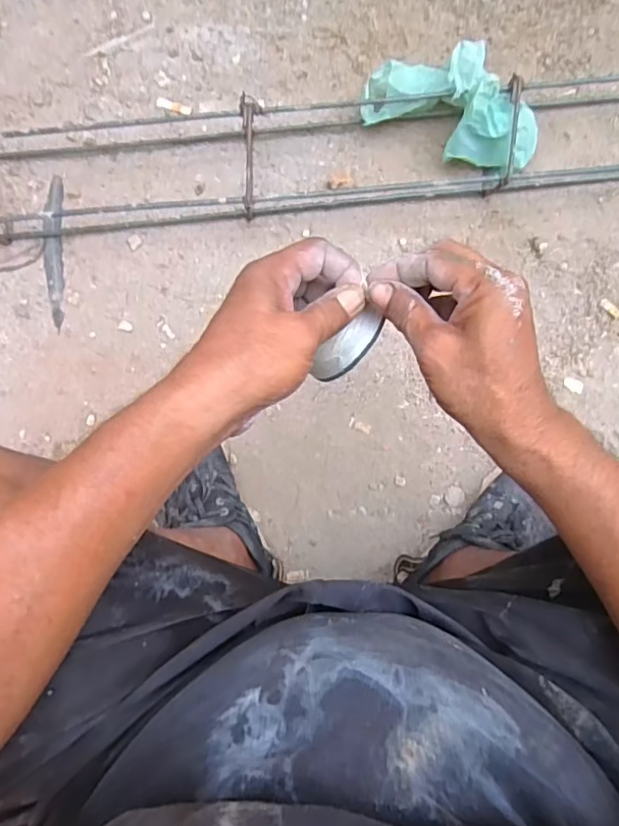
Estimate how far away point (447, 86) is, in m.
0.62
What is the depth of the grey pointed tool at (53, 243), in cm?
70.2
